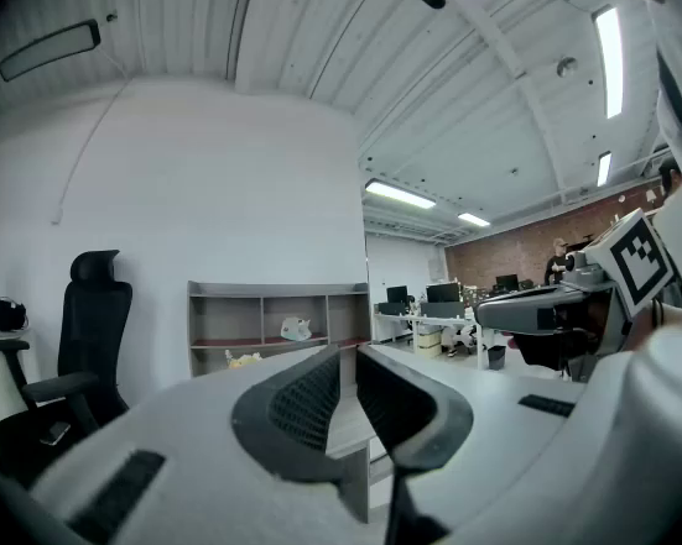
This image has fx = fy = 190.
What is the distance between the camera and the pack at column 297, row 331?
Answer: Approximately 81.8cm.
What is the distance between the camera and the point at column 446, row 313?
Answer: Approximately 258.7cm.
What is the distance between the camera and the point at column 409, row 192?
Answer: Approximately 211.9cm.
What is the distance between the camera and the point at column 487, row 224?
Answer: Approximately 338.5cm.
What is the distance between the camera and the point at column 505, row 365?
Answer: Approximately 198.7cm.
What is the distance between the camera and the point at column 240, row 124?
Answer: Approximately 91.9cm.
